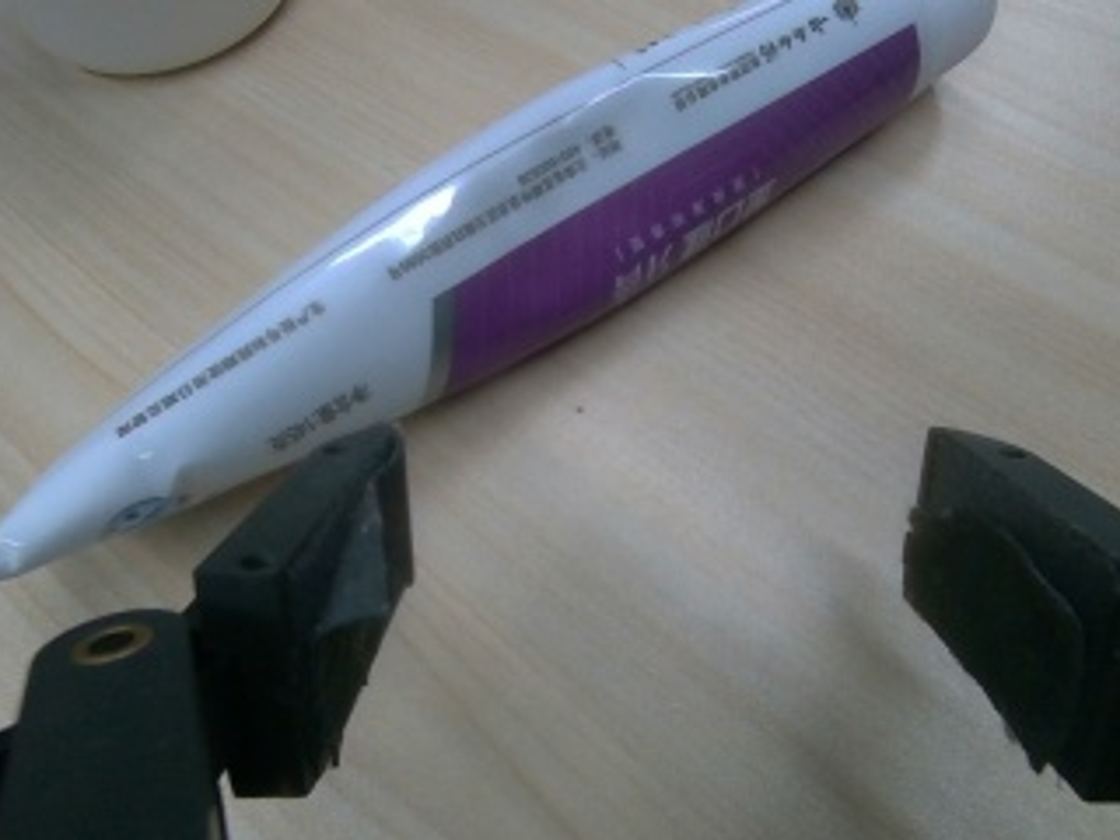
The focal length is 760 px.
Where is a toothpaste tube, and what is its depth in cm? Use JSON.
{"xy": [558, 215], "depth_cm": 12.5}
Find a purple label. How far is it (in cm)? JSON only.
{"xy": [600, 257], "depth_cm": 13.0}
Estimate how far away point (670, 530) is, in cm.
12.8
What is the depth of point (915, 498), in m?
0.13
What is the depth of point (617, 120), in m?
0.13
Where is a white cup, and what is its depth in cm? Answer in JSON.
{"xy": [120, 36], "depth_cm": 17.3}
